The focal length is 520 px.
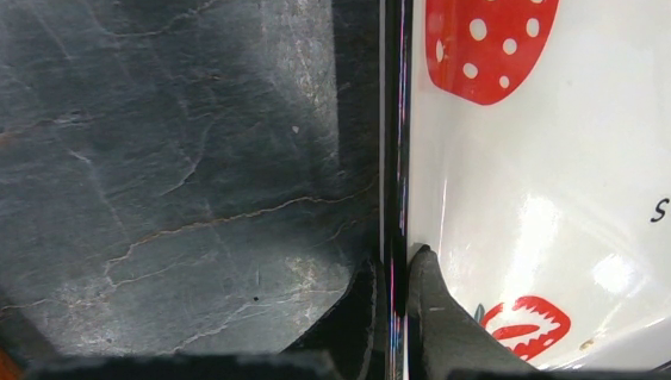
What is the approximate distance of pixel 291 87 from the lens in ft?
0.377

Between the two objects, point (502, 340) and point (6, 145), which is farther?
point (502, 340)

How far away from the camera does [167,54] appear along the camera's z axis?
10.3 centimetres

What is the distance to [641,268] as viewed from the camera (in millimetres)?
207

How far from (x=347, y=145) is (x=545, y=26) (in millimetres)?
59

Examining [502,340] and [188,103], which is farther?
[502,340]

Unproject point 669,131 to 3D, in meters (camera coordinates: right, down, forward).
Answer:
(0.116, -0.021, 0.165)

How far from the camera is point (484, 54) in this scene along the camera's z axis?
0.404 feet

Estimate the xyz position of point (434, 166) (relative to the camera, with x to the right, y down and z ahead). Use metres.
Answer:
(0.027, -0.006, 0.137)

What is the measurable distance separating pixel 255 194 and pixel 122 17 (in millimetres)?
47

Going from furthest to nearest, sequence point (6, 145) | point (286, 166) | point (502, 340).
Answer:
1. point (502, 340)
2. point (286, 166)
3. point (6, 145)

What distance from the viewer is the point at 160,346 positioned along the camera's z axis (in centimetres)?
14.0

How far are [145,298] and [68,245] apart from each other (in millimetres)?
23

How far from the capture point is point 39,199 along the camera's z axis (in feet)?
0.361

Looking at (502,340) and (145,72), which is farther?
(502,340)

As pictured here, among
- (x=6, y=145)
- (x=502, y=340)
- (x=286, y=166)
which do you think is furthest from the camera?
(x=502, y=340)

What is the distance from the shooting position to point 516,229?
0.163 meters

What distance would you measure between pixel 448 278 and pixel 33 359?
0.111 meters

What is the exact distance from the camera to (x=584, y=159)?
0.157 metres

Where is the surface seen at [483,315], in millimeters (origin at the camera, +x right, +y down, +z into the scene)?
(53, 45, 180)

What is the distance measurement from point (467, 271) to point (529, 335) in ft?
0.195

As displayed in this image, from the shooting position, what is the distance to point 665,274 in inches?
8.59

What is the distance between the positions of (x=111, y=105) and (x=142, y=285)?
4.5 cm
